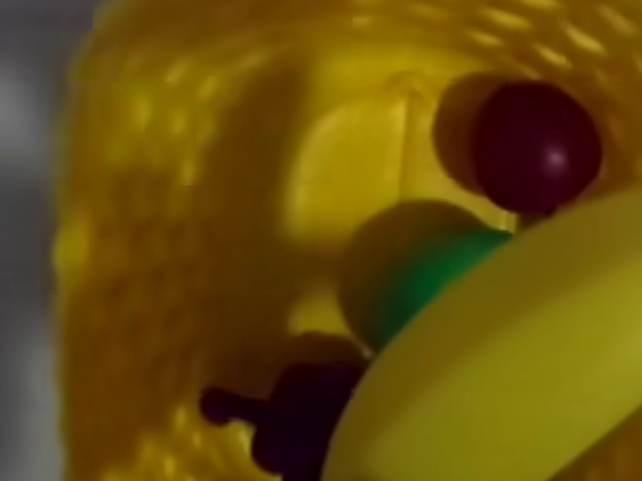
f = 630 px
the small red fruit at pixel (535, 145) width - 4.4 cm
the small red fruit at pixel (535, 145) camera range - 19.6 cm
